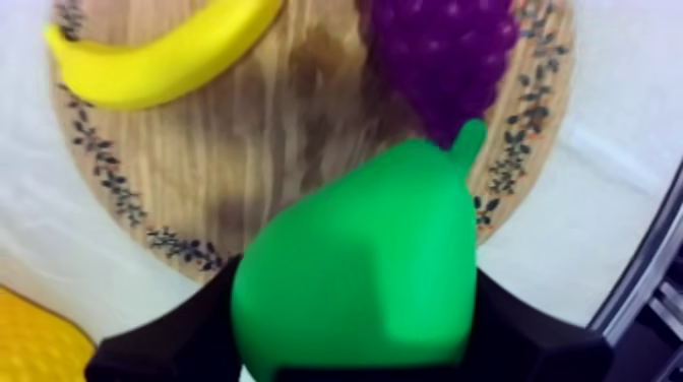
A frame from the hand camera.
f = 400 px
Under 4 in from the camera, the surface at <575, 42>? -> nope
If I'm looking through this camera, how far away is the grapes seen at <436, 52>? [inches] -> 6.7
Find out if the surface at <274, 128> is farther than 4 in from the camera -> yep
